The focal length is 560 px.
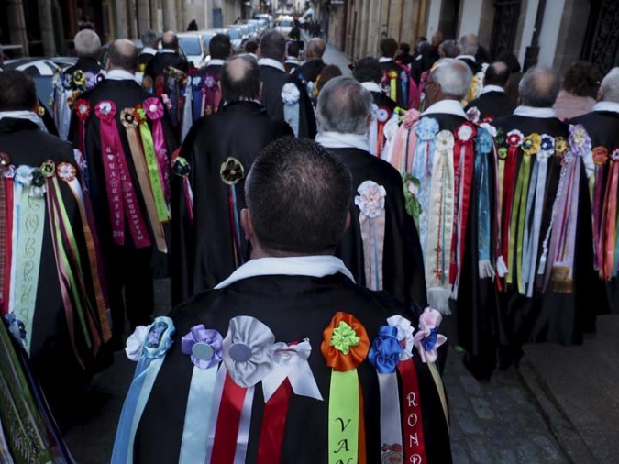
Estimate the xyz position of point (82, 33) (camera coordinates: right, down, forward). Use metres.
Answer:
(-2.45, -2.15, 5.89)

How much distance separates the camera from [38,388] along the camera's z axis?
7.28 feet

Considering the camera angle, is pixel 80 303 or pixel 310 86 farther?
pixel 310 86

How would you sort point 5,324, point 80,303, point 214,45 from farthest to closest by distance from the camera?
point 214,45
point 80,303
point 5,324

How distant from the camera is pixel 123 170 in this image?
4116 mm

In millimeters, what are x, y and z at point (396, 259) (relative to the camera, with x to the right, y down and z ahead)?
(437, 137, 2845)

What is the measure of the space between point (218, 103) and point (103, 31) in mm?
18967

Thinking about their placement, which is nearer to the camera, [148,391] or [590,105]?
[148,391]

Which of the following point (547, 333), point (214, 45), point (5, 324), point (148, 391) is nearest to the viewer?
point (148, 391)

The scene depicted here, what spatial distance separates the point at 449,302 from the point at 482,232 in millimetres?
520

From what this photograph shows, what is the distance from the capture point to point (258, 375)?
133 cm

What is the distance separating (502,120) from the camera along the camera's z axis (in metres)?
3.79

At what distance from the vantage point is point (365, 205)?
8.83 feet

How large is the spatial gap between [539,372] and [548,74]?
78.5 inches

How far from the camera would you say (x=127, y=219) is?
4.18 m

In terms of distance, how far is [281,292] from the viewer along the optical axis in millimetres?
1345

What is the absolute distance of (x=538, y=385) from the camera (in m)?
3.84

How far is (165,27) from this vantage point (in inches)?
1241

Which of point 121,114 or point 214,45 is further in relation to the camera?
point 214,45

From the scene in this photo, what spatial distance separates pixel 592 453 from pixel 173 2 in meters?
34.2

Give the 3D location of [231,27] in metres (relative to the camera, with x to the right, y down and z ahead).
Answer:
(-3.86, -10.12, 27.36)

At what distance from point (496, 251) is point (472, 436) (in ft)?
3.84

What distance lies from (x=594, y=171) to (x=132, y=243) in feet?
11.0
